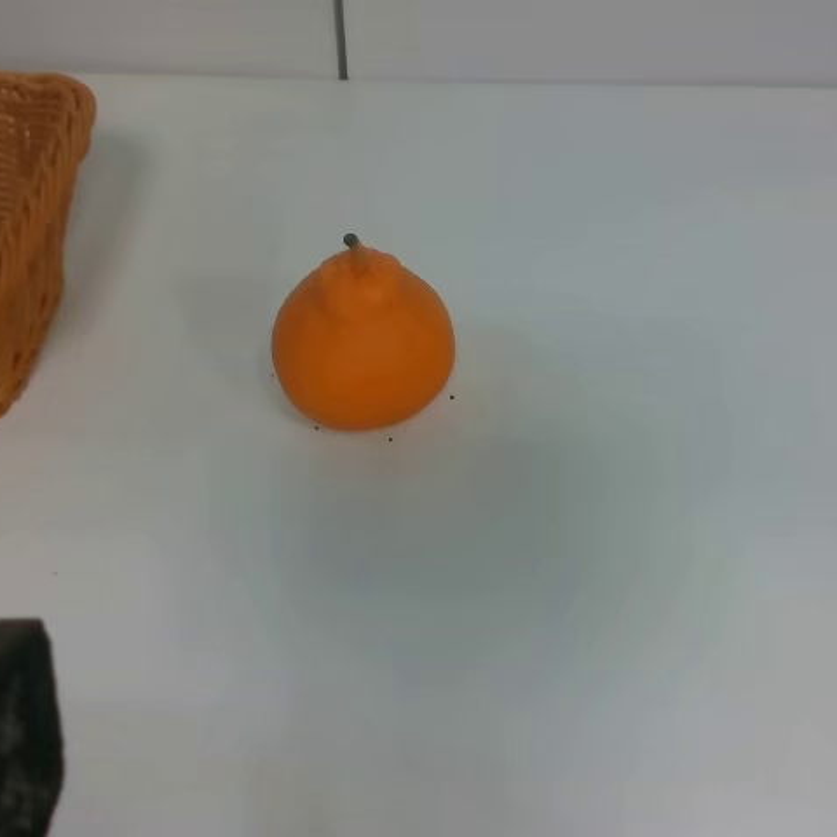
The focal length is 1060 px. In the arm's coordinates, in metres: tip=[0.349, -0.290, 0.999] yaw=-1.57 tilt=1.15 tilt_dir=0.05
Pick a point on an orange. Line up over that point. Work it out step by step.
Orange: at (363, 340)
Spot straight below the gripper: below the image
Gap right in the image ~ -0.036 m
Gap up in the image ~ 0.275 m
Image right, in the arm's axes = (cos(yaw), sin(yaw)) = (cos(-1.57), sin(-1.57)) = (0.001, -1.000)
Image up, in the arm's axes = (-sin(yaw), cos(yaw)) = (1.000, 0.001)
Move = gap right * image right + gap up * image up = -0.036 * (0.001, -1.000) + 0.275 * (1.000, 0.001) = (0.275, 0.036) m
Target = tip + move = (0.349, -0.290) + (0.275, 0.036) = (0.624, -0.254) m
Length of the move = sqrt(0.275**2 + 0.036**2) = 0.277 m
Lined up before moving (within 0.02 m)? 0.277 >= 0.02, so no
